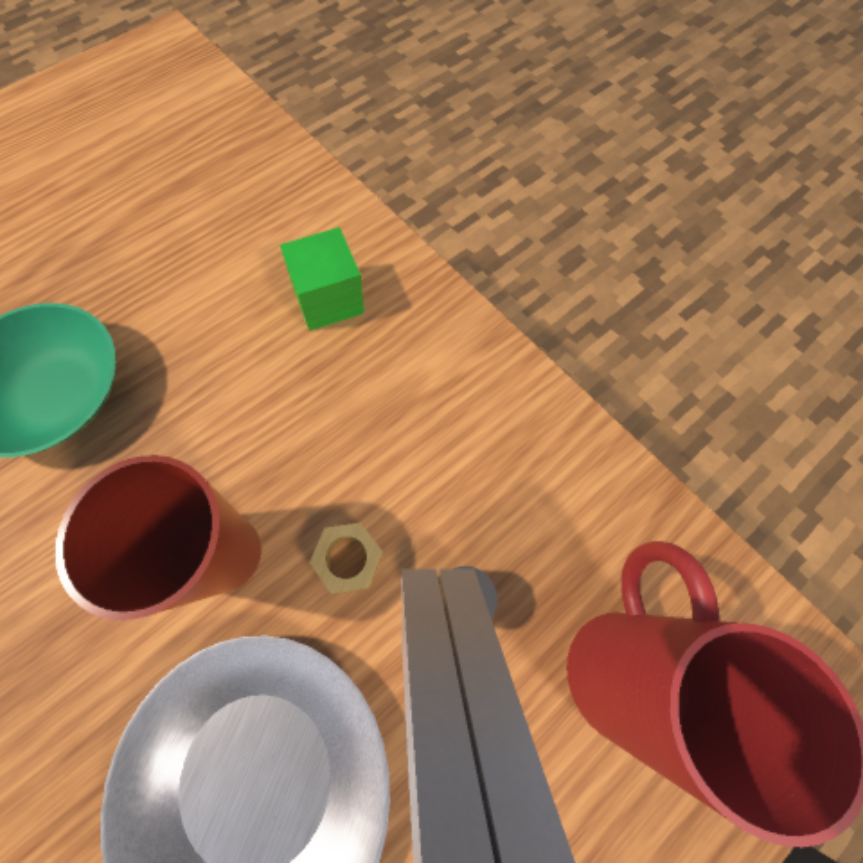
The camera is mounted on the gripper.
Along the hand's up/down axis, how far is the plate @ (249, 763) from the gripper's pointing line, in centimetres? Just the number. Count up as positive. -18.7
In this wrist-cam shot, should you move up or down to point straight at the mug @ (730, 709)? down
To get my fingers lined up with pixel (437, 534), which way and how far do I move sideways, in centimetres? Just the number. Positive means right. 2.5
Quick check: fingertips to the nut, along the approach axis, how far, in centimetres? Just the number. 16.8
Which side would I find the cup @ (151, 540) on relative to my fingers, left or right? left
If I wanted my jaws lined up with the nut, how far would I slide sideways, in centimetres? Just the number. Positive means right. -4.3
How far must the arm move sideways so the gripper is aligned with the block, in centimetres? Just the number. Positive means right. -5.1
